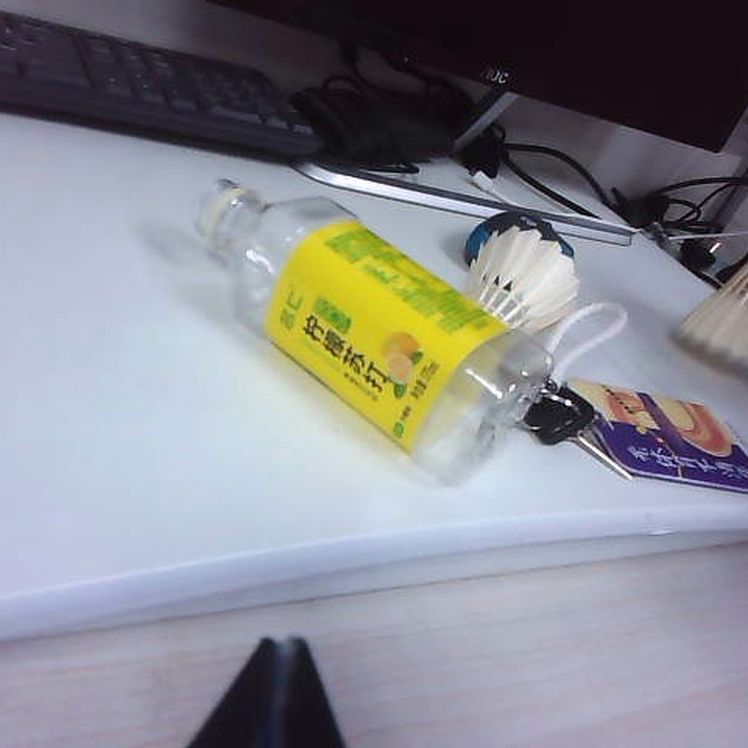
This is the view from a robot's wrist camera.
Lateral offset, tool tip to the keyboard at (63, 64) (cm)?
16.6 centimeters left

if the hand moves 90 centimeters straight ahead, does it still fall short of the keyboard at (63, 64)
No

